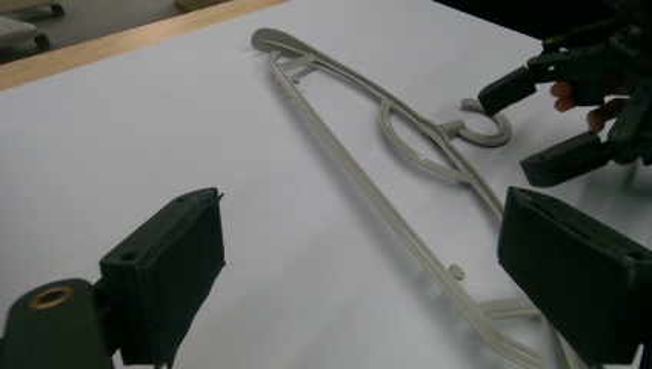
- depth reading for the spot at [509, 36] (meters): 0.454
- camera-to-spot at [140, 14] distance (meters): 1.728
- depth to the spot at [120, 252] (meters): 0.064
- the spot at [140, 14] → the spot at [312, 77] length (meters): 1.842
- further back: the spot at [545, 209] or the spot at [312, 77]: spot at [312, 77]
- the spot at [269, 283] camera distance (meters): 0.202
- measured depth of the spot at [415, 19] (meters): 0.474
